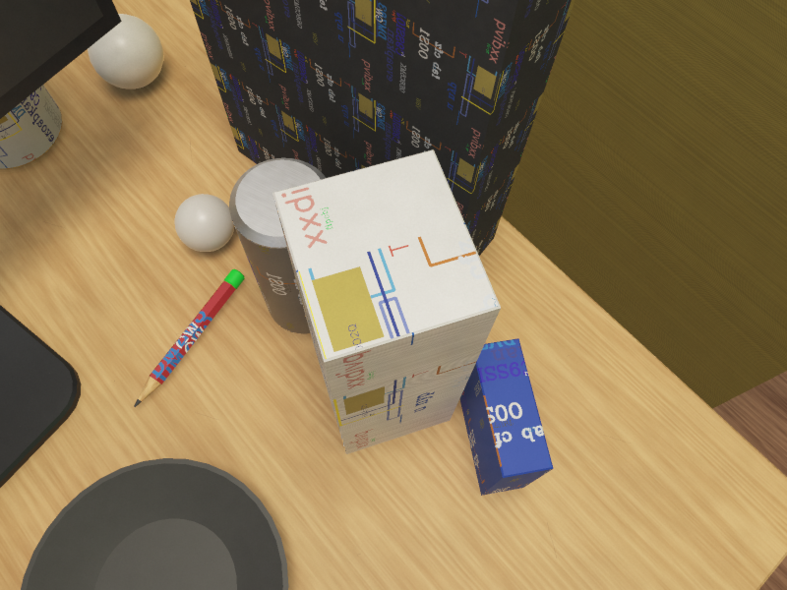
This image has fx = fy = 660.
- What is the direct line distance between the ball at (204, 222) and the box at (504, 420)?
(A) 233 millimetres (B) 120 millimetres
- A
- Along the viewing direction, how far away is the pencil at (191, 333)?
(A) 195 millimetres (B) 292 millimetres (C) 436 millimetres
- C
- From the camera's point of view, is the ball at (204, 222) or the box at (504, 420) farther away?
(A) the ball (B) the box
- A
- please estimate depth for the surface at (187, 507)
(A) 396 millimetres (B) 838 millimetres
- A
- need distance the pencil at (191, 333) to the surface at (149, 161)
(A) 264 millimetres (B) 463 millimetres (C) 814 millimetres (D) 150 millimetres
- D
